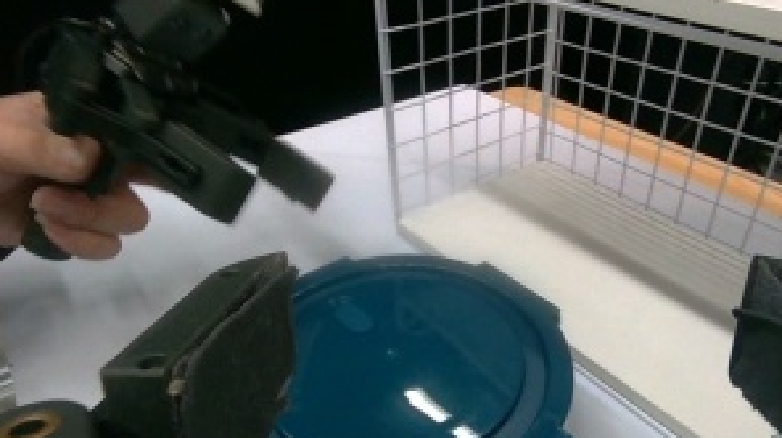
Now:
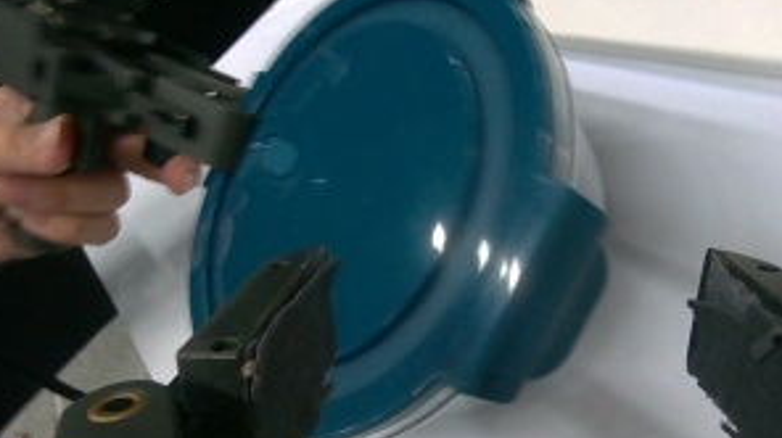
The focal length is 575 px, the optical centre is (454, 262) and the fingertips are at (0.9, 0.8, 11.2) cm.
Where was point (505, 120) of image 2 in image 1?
[539, 387]
